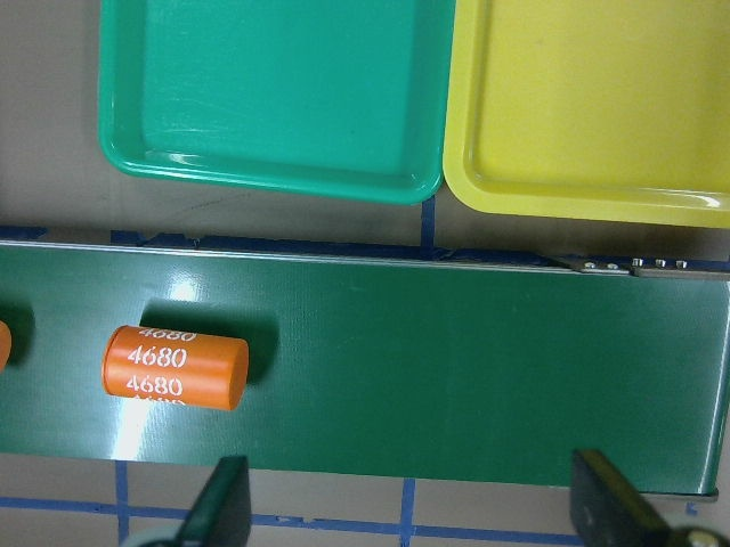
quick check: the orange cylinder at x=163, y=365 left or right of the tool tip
left

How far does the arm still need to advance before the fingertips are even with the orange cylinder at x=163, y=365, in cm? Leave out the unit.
16.2

